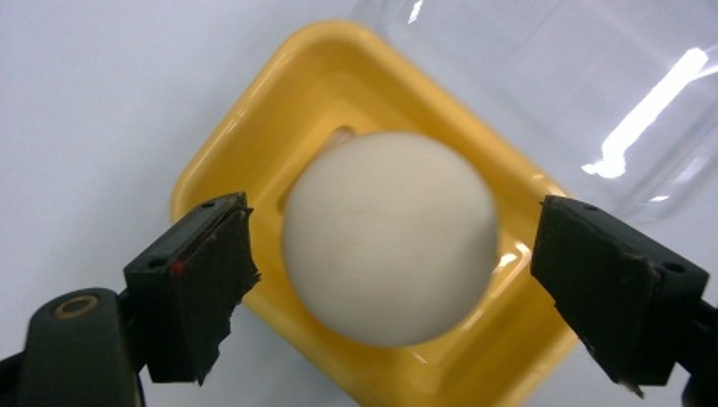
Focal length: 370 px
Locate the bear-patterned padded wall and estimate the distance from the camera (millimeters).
No bear-patterned padded wall in view, so I can't say.
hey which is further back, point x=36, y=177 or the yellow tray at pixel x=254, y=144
point x=36, y=177
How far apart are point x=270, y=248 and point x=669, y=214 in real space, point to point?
159 mm
